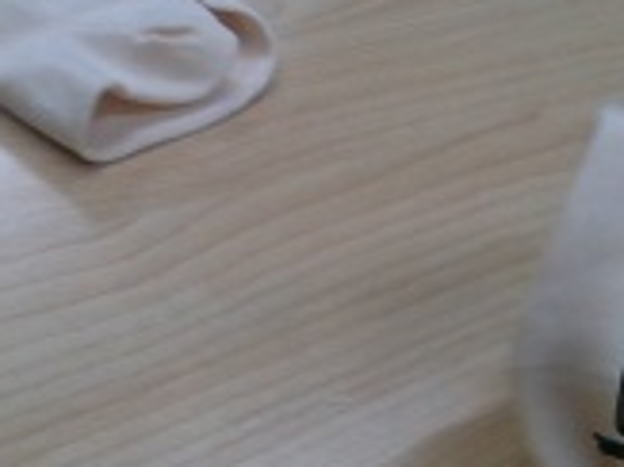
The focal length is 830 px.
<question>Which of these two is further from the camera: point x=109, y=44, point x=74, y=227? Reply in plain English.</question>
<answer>Farther: point x=109, y=44</answer>
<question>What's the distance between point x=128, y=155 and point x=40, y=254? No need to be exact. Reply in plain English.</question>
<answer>Best guess: 5 cm.</answer>
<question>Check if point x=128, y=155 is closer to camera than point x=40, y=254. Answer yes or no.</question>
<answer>no</answer>
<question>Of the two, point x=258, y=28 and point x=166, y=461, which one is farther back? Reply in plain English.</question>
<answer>Farther: point x=258, y=28</answer>
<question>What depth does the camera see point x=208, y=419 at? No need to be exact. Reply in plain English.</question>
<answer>About 18 cm.</answer>
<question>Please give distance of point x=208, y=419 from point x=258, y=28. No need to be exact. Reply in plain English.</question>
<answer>Straight line: 15 cm.</answer>
